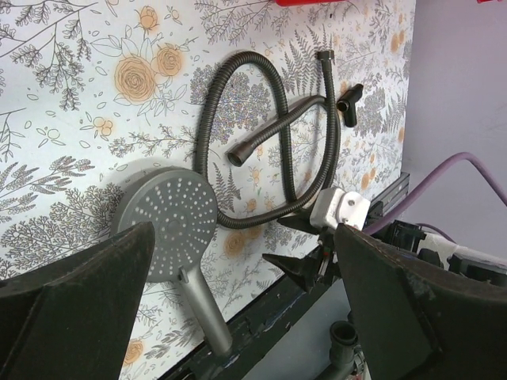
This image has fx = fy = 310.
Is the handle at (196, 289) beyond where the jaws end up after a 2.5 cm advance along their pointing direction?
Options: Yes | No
Yes

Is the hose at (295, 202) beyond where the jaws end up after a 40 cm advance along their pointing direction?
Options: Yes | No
No

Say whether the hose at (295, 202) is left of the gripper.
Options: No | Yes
No

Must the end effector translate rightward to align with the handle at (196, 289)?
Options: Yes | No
No

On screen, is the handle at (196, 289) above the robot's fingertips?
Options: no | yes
no

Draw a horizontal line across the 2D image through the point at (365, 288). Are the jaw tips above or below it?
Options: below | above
above

